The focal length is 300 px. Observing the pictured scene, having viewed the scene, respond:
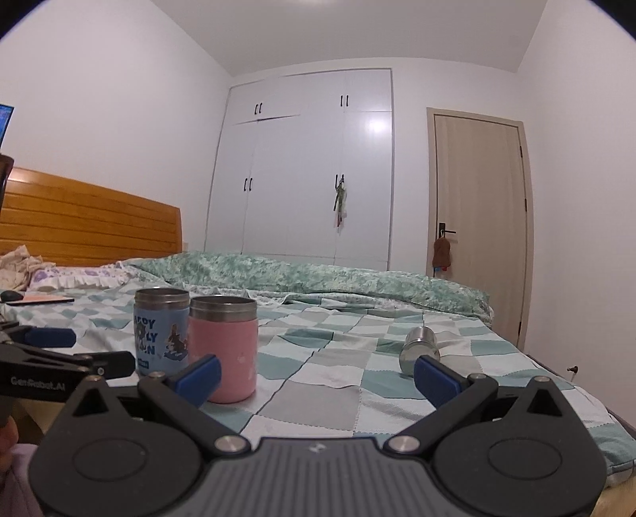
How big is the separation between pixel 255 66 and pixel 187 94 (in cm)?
90.9

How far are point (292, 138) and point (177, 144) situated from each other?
3.497 feet

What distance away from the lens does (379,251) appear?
234.2cm

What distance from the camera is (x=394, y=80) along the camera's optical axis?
224.2cm

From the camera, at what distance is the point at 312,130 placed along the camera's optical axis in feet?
8.073

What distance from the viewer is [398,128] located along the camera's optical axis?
2.262 meters

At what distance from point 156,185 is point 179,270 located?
43.96 inches

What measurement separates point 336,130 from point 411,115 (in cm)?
69.7

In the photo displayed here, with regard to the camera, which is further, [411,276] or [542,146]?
[542,146]

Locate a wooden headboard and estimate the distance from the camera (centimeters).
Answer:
[87,222], 134.9 centimeters

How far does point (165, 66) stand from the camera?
68.53 inches

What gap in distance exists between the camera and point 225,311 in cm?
29.7

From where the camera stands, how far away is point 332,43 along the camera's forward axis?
6.996 feet

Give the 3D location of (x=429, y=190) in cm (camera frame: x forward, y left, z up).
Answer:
(222.3, -89.8, 79.4)

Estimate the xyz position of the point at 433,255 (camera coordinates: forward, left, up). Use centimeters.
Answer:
(222.6, -90.5, 25.0)

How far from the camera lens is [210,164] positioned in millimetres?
2686

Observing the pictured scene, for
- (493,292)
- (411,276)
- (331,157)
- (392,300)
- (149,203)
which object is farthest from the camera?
(331,157)

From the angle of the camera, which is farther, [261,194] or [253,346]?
[261,194]
